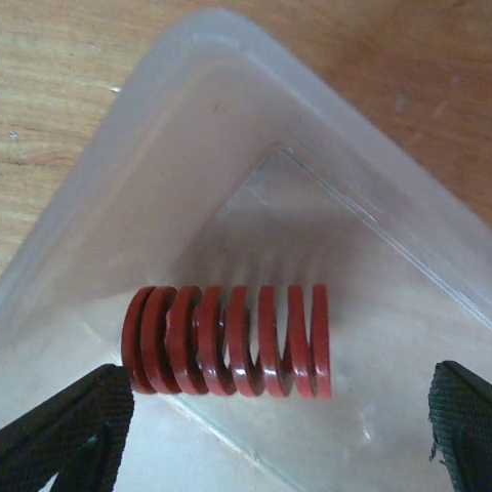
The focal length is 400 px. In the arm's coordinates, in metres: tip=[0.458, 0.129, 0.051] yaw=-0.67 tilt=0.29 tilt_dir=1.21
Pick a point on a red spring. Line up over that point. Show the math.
Red spring: at (179, 333)
Spot straight below the gripper: (282, 376)
Gap right in the picture: about -0.025 m
Gap up in the picture: about 0.011 m
Picture right, in the arm's axes = (cos(yaw), sin(yaw)) = (cos(-0.67), sin(-0.67)) = (0.784, -0.621)
Picture up, in the arm's axes = (-sin(yaw), cos(yaw)) = (0.621, 0.784)
Move = gap right * picture right + gap up * picture up = -0.025 * (0.784, -0.621) + 0.011 * (0.621, 0.784) = (-0.013, 0.024) m
New position = tip + move = (0.458, 0.129) + (-0.013, 0.024) = (0.445, 0.153) m
Length of the move = sqrt((-0.013)^2 + 0.024^2) = 0.027 m
Already lined up (within 0.02 m)? 0.027 >= 0.02, so no
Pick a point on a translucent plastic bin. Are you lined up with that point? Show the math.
Translucent plastic bin: at (230, 173)
Spot straight below the gripper: (282, 376)
Gap right in the picture: about -0.019 m
Gap up in the picture: about 0.049 m
Picture right, in the arm's axes = (cos(yaw), sin(yaw)) = (cos(-0.67), sin(-0.67)) = (0.784, -0.621)
Picture up, in the arm's axes = (-sin(yaw), cos(yaw)) = (0.621, 0.784)
Move = gap right * picture right + gap up * picture up = -0.019 * (0.784, -0.621) + 0.049 * (0.621, 0.784) = (0.016, 0.050) m
New position = tip + move = (0.458, 0.129) + (0.016, 0.050) = (0.474, 0.179) m
Length of the move = sqrt(0.016^2 + 0.050^2) = 0.052 m
Lined up (within 0.02 m)? 0.052 >= 0.02, so no
